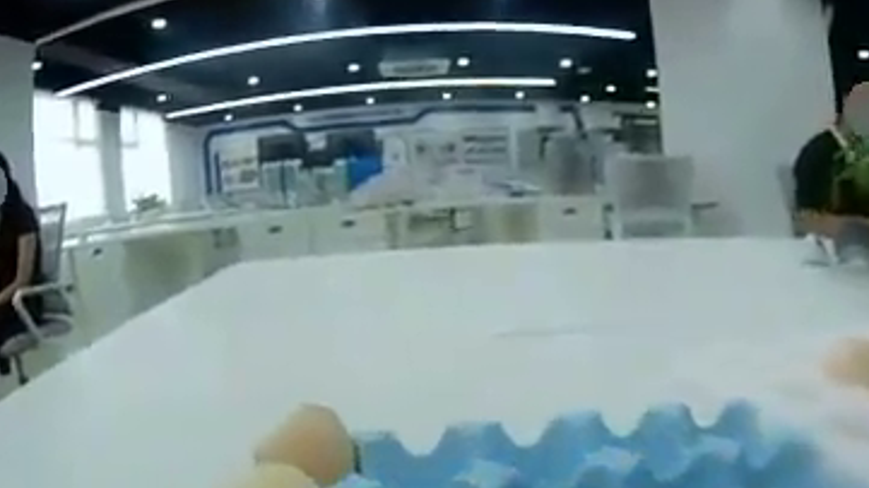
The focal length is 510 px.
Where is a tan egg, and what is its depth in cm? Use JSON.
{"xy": [311, 438], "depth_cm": 19.0}
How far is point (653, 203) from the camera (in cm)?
279.5
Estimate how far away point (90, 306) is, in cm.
266.7
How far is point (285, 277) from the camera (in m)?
0.834
